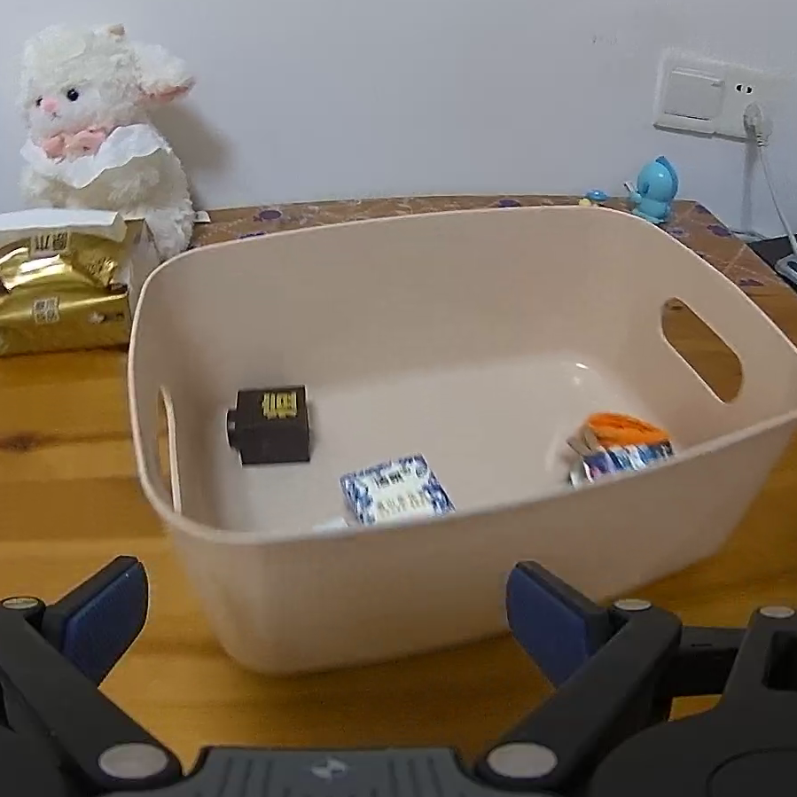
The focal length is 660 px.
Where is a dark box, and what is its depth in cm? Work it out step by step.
Location: (266, 425)
Edges: (227, 429), (309, 423)
Size in pixels = sqrt((309 - 227)^2 + (429 - 423)^2) = 82 px
True size: about 4.6 cm
Distance = focal length * true size / size in pixels = 660 * 4.6 / 82 = 37.0 cm
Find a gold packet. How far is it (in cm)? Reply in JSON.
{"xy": [54, 289], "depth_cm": 46.1}
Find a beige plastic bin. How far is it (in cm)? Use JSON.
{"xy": [453, 338], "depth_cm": 41.5}
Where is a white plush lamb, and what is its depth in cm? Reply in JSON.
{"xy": [94, 149], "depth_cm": 49.6}
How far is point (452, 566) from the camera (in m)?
0.224
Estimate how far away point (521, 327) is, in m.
0.419
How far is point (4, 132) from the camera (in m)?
0.580
